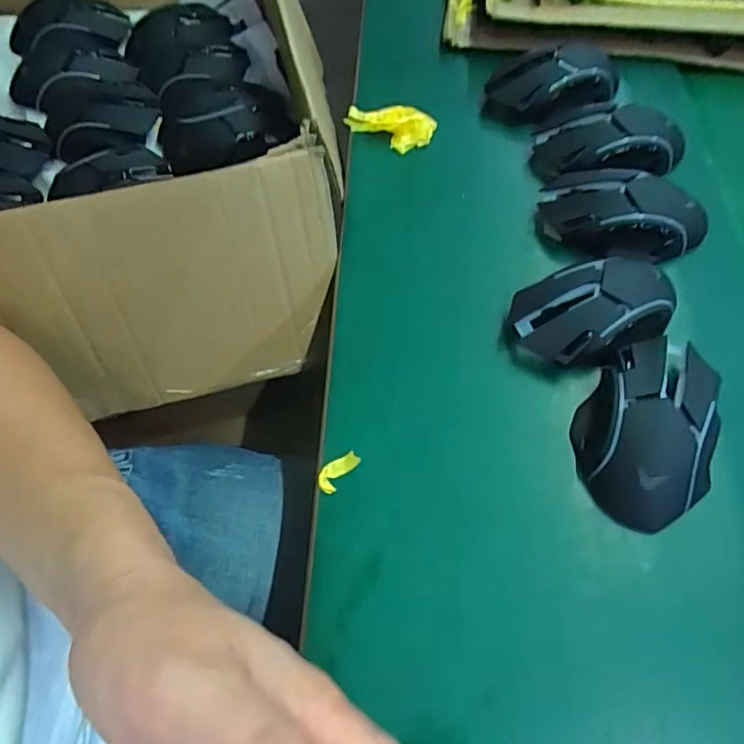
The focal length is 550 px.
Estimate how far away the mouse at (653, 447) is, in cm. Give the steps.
Endpoints: (656, 337), (654, 534)
Physical size ≈ 11.7 cm
Size in pixels = sqrt((656 - 654)^2 + (534 - 337)^2) = 197 px
Distance = focal length * physical size / size in pixels = 550 * 11.7 / 197 = 32.7 cm
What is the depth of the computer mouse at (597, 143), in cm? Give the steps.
Endpoints: (532, 150), (684, 138)
Physical size ≈ 12.1 cm
Size in pixels = sqrt((684 - 532)^2 + (150 - 138)^2) = 152 px
Distance = focal length * physical size / size in pixels = 550 * 12.1 / 152 = 43.8 cm
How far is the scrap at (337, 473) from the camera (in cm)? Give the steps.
Endpoints: (353, 451), (320, 490)
Physical size ≈ 3.2 cm
Size in pixels = sqrt((353 - 320)^2 + (490 - 451)^2) = 51 px
Distance = focal length * physical size / size in pixels = 550 * 3.2 / 51 = 34.5 cm
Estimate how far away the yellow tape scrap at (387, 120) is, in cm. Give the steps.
Endpoints: (350, 106), (429, 142)
Physical size ≈ 7.7 cm
Size in pixels = sqrt((429 - 350)^2 + (142 - 106)^2) = 87 px
Distance = focal length * physical size / size in pixels = 550 * 7.7 / 87 = 48.7 cm
